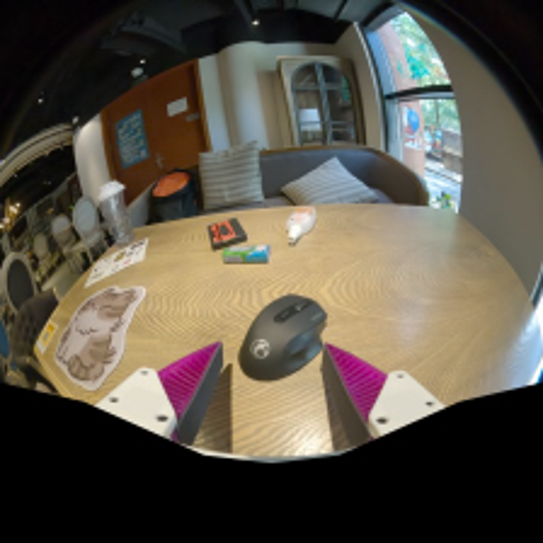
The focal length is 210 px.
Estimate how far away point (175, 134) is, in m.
2.32
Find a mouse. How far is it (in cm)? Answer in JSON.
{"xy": [284, 338], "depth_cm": 20.5}
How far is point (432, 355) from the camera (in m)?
0.18
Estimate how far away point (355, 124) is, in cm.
188.6
